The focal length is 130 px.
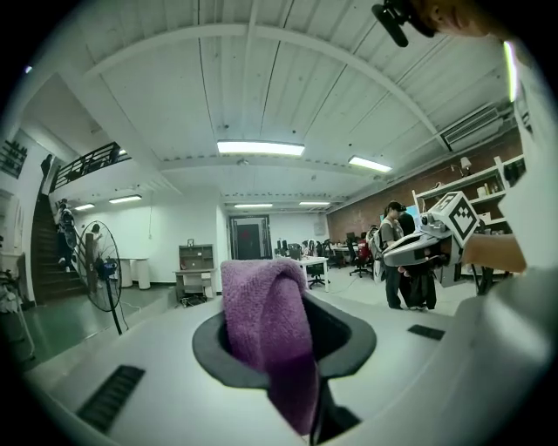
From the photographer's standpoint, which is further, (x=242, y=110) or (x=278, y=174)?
(x=278, y=174)

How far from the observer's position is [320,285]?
9.975ft

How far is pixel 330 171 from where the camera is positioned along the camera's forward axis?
110.68 inches

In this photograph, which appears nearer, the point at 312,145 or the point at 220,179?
the point at 312,145

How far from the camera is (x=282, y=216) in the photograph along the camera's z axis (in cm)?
553.2

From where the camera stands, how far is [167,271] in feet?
8.665

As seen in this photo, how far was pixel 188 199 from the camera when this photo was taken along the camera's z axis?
3110 mm

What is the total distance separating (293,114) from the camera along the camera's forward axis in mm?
1518

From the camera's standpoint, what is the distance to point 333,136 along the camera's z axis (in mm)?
1950

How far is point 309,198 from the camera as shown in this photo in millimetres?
4746

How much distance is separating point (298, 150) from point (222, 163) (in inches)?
55.88

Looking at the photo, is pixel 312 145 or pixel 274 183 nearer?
pixel 312 145

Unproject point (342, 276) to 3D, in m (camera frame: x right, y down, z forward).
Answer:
(1.812, 1.524, 3.531)

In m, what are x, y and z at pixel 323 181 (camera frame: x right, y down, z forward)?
(1.293, -1.295, 3.725)

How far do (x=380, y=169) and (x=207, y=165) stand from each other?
3529 millimetres

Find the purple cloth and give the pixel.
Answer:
(265,318)

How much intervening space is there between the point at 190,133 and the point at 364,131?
2.833 metres

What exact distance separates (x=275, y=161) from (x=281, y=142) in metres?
0.883
